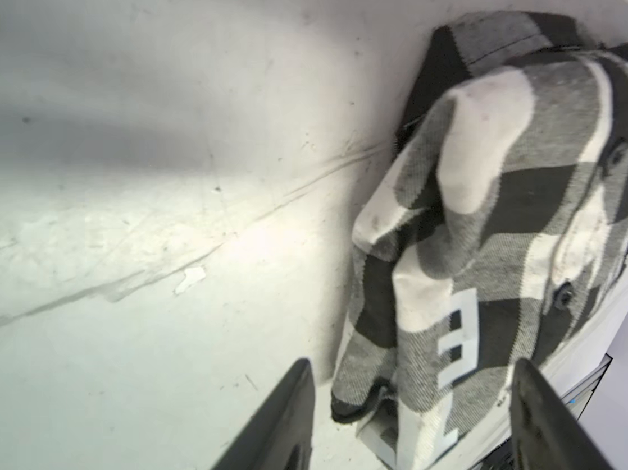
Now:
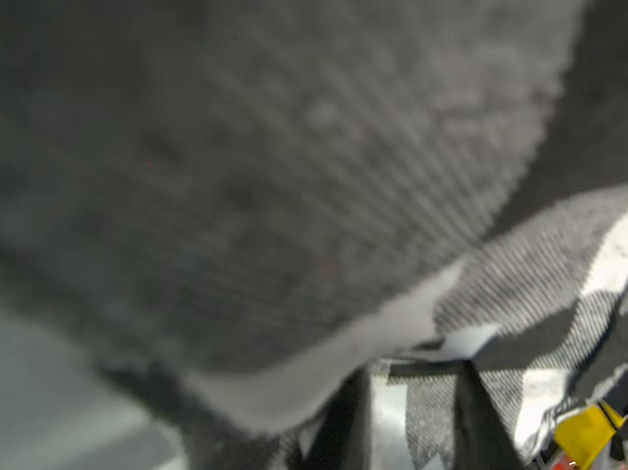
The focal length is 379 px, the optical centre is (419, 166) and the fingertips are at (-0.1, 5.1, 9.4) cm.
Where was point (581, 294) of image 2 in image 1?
[520, 296]
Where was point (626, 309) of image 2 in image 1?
[546, 311]
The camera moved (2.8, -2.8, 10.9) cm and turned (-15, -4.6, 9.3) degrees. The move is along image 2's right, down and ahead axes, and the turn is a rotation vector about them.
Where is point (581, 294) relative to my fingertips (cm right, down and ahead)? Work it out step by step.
Match in image 1: (520, 296)
Lens distortion: small
With the camera's turn undone = (520, 296) rotated by (15, 4.6, -9.3) degrees = (559, 175)
Parallax in y = 175 − 294 = -119 px
Pixels from centre = 175 − 166 = 9 px
Depth = (focal length × move down − pixels from centre × move ahead) / parallax = (379 × (-2.8) − 9 × 10.9) / (-119) = (-1061.2 − 98.1) / (-119) = -1159.3 / (-119) = 9.7 cm
Right of the camera ≈ 4.2 cm
Down from the camera ≈ 3.1 cm
Offset = (right, down, depth) − fingertips = (4.2, 3.1, 9.7) − (-0.1, 5.1, 9.4) = (4.3, -2.0, 0.3) cm
Between the fingers? maybe
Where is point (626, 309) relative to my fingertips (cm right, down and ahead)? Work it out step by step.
Match in image 1: (546, 311)
Lens distortion: small
With the camera's turn undone = (546, 311) rotated by (15, 4.6, -9.3) degrees = (586, 185)
Parallax in y = 185 − 309 = -124 px
Pixels from centre = 185 − 166 = 19 px
Depth = (focal length × move down − pixels from centre × move ahead) / parallax = (379 × (-2.8) − 19 × 10.9) / (-124) = (-1061.2 − 207.1) / (-124) = -1268.3 / (-124) = 10.2 cm
Right of the camera ≈ 5.6 cm
Down from the camera ≈ 3.6 cm
Offset = (right, down, depth) − fingertips = (5.6, 3.6, 10.2) − (-0.1, 5.1, 9.4) = (5.7, -1.5, 0.8) cm
Between the fingers? no
